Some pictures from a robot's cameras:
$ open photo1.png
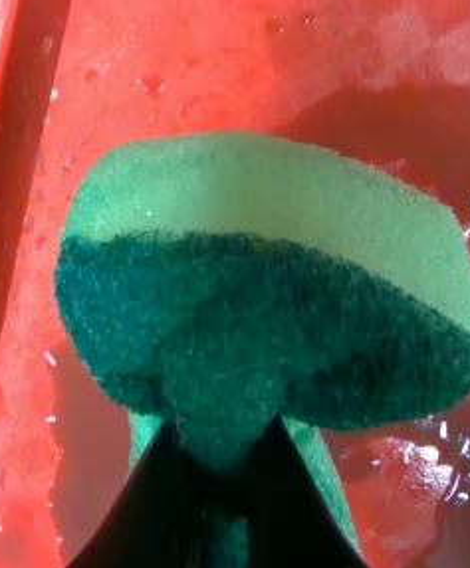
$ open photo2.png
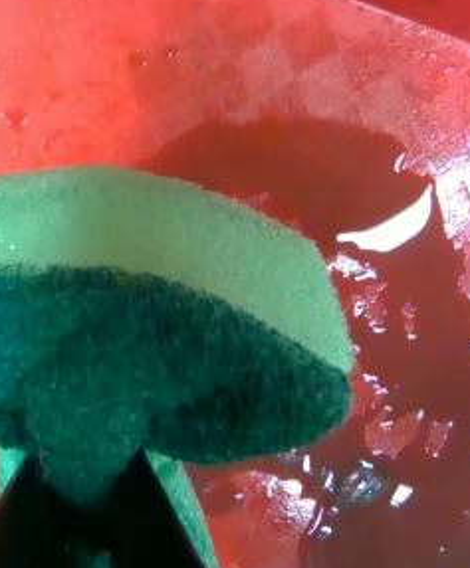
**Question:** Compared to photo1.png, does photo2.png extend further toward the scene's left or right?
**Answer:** right

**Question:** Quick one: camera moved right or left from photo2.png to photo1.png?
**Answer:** left

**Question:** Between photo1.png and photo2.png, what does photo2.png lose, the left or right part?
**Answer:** left

